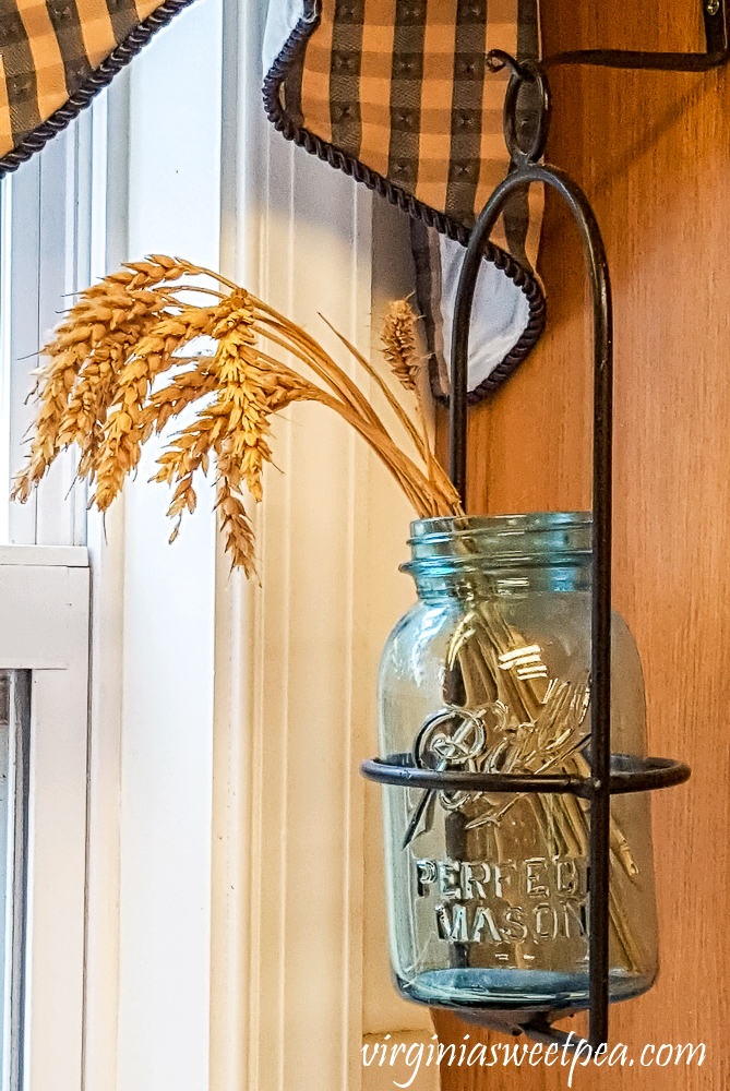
1. will need to grip the black metal jar holder at column 598, row 707, how wide is it
A rough figure will do.
Around 0.11m
2. will need to grip the blue glass mason jar at column 506, row 721, how wide is it
A rough figure will do.
Around 0.09m
3. What's the real length of the jar mouth, longest dimension? A rough figure will do.
Around 0.07m
4. real length of the black metal jar holder at column 598, row 707? A rough figure will do.
Around 0.34m
5. How long is the blue glass mason jar at column 506, row 721 at its longest point? A rough figure will do.
Around 0.18m
